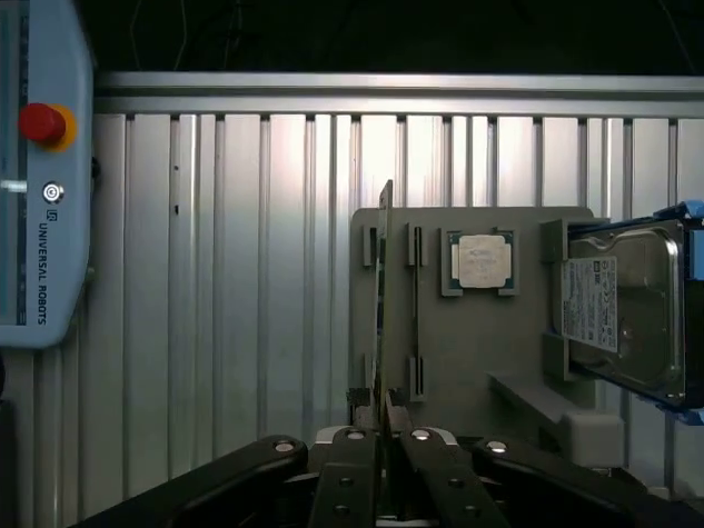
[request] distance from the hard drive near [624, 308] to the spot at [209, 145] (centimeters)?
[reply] 34.0 centimeters
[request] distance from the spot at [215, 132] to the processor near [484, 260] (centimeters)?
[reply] 25.6 centimeters
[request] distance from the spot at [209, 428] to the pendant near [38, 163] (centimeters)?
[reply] 25.4 centimeters
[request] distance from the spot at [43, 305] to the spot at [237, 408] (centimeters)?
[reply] 17.3 centimeters
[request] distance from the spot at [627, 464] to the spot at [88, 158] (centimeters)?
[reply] 51.8 centimeters
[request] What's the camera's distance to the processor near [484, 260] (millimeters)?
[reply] 359 millimeters
